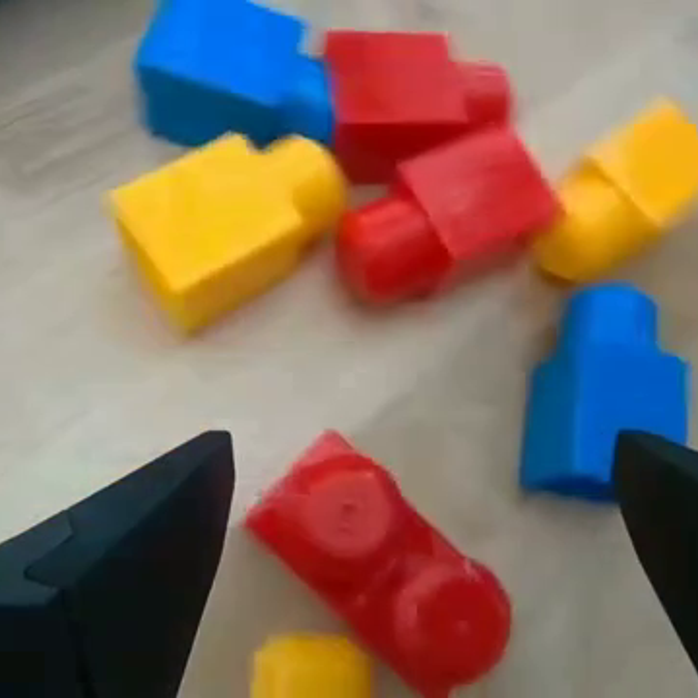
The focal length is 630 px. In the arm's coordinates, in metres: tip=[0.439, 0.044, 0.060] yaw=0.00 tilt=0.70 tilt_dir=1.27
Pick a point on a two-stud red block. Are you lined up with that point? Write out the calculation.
Two-stud red block: at (421, 600)
Going straight down, the gripper lands at: (369, 485)
Error right in the image ≈ 0.012 m
Error up in the image ≈ -0.024 m
Image right, in the arm's axes = (cos(yaw), sin(yaw)) = (cos(0.00), sin(0.00)) = (1.000, 0.000)
Image up, in the arm's axes = (-sin(yaw), cos(yaw)) = (0.000, 1.000)
Move = error right * image right + error up * image up = 0.012 * (1.000, 0.000) + (-0.024) * (0.000, 1.000) = (0.012, -0.024) m
Target = tip + move = (0.439, 0.044) + (0.012, -0.024) = (0.451, 0.020) m
Distance to move = sqrt(0.012^2 + (-0.024)^2) = 0.027 m
Lined up (within 0.02 m)? 0.027 >= 0.02, so no
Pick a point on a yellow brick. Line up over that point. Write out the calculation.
Yellow brick: at (220, 216)
Going straight down, the gripper lands at: (369, 485)
Error right in the image ≈ -0.037 m
Error up in the image ≈ 0.063 m
Image right, in the arm's axes = (cos(yaw), sin(yaw)) = (cos(0.00), sin(0.00)) = (1.000, 0.000)
Image up, in the arm's axes = (-sin(yaw), cos(yaw)) = (0.000, 1.000)
Move = error right * image right + error up * image up = -0.037 * (1.000, 0.000) + 0.063 * (0.000, 1.000) = (-0.037, 0.063) m
Target = tip + move = (0.439, 0.044) + (-0.037, 0.063) = (0.402, 0.107) m
Distance to move = sqrt((-0.037)^2 + 0.063^2) = 0.073 m
Lined up before the move (within 0.02 m)? 0.073 >= 0.02, so no
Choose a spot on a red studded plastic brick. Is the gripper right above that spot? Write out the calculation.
Red studded plastic brick: at (413, 95)
Going straight down, the gripper lands at: (369, 485)
Error right in the image ≈ 0.012 m
Error up in the image ≈ 0.105 m
Image right, in the arm's axes = (cos(yaw), sin(yaw)) = (cos(0.00), sin(0.00)) = (1.000, 0.000)
Image up, in the arm's axes = (-sin(yaw), cos(yaw)) = (0.000, 1.000)
Move = error right * image right + error up * image up = 0.012 * (1.000, 0.000) + 0.105 * (0.000, 1.000) = (0.012, 0.105) m
Target = tip + move = (0.439, 0.044) + (0.012, 0.105) = (0.451, 0.149) m
Distance to move = sqrt(0.012^2 + 0.105^2) = 0.106 m
Lined up (within 0.02 m)? 0.106 >= 0.02, so no
